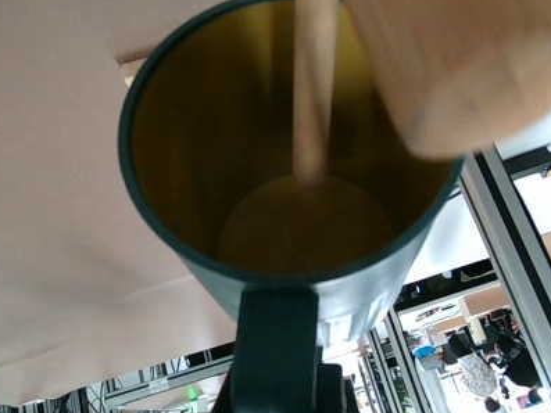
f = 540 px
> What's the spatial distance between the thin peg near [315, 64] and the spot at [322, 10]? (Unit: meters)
0.016 m
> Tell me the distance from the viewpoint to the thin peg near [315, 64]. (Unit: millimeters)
127 mm
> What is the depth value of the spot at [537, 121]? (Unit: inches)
2.6 in
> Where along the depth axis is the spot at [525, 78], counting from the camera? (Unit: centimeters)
5.8 cm
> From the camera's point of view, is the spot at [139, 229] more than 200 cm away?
no
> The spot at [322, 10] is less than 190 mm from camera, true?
yes
